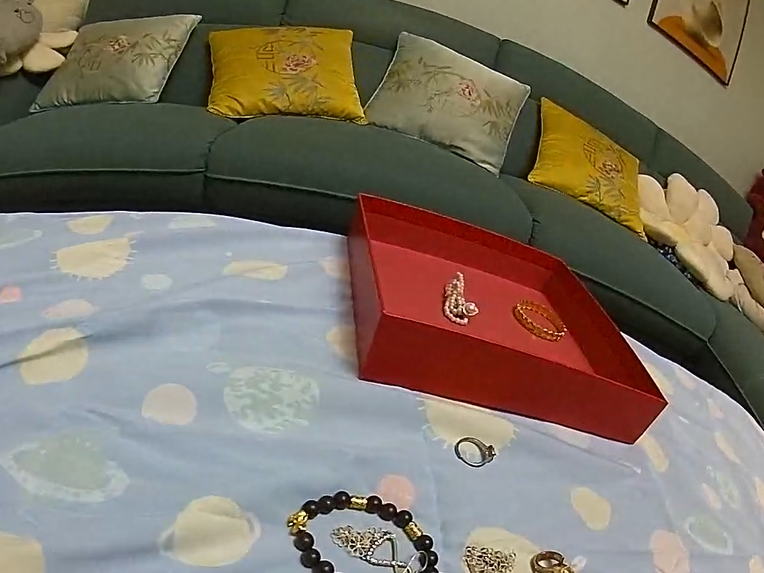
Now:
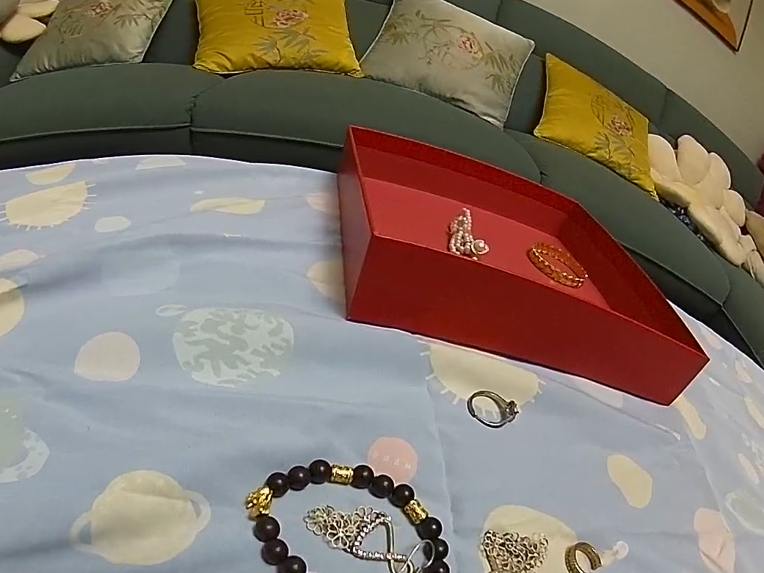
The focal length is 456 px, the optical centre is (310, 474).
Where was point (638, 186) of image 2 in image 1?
[628, 228]
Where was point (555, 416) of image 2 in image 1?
[527, 457]
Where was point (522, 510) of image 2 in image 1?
[496, 531]
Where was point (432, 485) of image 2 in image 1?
[426, 511]
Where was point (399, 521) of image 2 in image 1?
[401, 537]
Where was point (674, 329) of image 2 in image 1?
[638, 379]
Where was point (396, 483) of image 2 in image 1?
[399, 509]
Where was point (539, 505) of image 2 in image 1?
[510, 527]
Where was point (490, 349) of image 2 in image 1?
[476, 402]
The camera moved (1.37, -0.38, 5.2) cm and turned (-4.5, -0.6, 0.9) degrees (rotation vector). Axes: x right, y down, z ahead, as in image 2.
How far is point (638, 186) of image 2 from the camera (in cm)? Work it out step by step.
Same point in image 1: (628, 228)
Lens distortion: too large to triangulate
Estimated depth ≈ 83.5 cm
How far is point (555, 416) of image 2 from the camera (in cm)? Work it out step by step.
Same point in image 1: (527, 457)
Lens distortion: too large to triangulate
Estimated depth ≈ 20.2 cm
